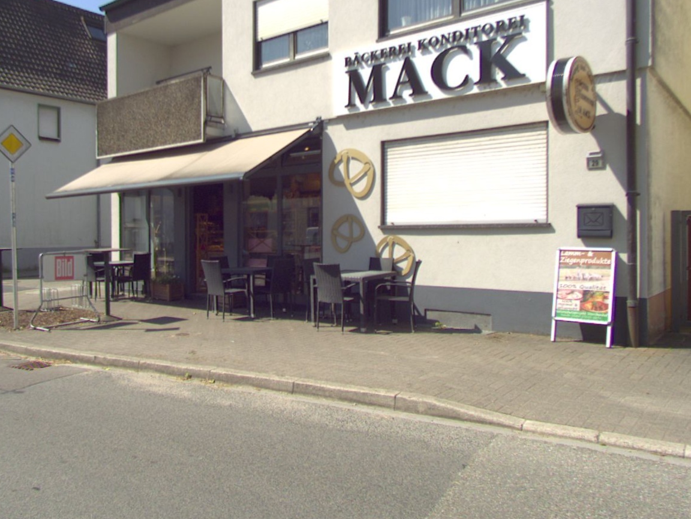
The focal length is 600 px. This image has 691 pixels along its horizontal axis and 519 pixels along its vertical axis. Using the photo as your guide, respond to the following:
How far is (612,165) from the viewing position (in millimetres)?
7620

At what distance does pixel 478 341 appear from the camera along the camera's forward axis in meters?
7.77

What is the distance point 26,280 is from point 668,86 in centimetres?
1925

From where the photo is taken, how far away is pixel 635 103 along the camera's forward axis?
7327 millimetres

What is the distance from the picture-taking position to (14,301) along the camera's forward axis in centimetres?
1231

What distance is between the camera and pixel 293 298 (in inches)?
408

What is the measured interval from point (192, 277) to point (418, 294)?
200 inches

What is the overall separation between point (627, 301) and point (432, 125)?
3.35m

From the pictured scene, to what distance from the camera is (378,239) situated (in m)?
9.41

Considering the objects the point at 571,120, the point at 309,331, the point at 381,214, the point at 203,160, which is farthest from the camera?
the point at 203,160

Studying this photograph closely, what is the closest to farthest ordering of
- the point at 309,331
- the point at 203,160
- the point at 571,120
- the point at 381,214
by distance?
1. the point at 571,120
2. the point at 309,331
3. the point at 381,214
4. the point at 203,160

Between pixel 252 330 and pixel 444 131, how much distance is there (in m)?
3.88

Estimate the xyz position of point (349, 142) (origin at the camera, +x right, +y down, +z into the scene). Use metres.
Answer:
(0.05, -1.83, 9.64)

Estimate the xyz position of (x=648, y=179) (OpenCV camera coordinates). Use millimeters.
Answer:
(3399, -903, 7415)

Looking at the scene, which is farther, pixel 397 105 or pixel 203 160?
pixel 203 160

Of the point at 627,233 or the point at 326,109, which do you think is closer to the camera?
the point at 627,233

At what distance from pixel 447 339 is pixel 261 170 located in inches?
142

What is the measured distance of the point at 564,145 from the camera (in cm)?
790

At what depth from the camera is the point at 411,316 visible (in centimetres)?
912

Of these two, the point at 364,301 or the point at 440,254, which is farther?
the point at 440,254

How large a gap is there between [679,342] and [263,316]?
568 cm

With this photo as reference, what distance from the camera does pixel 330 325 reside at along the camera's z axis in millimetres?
8996

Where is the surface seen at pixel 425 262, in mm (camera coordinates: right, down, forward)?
(1134, 37, 9014)
